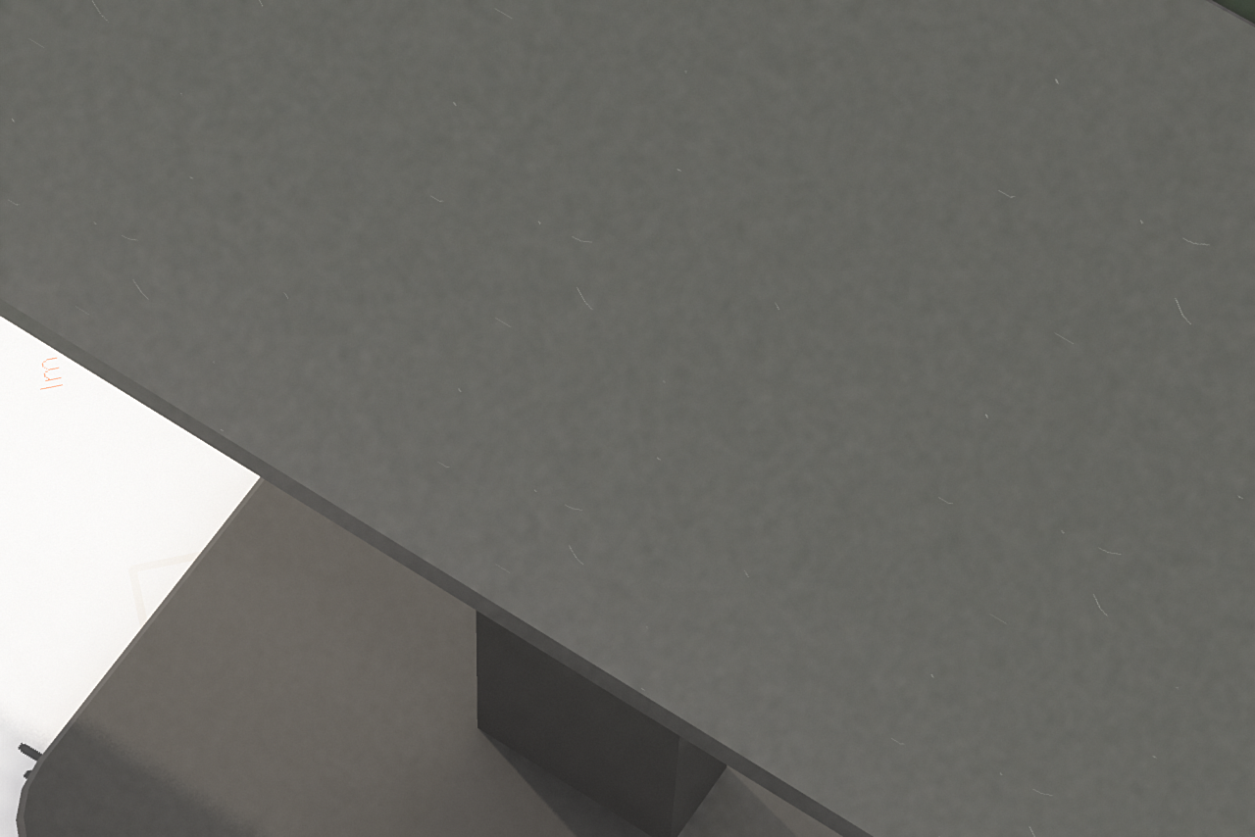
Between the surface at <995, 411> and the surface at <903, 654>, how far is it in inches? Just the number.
4.5
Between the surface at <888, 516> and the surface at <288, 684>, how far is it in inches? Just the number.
11.4
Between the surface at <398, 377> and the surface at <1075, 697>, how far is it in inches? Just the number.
6.3
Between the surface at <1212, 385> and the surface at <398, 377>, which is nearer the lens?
surface at <1212, 385>
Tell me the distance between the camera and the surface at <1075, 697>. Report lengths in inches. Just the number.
33.7
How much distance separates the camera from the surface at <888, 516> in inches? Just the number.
33.1
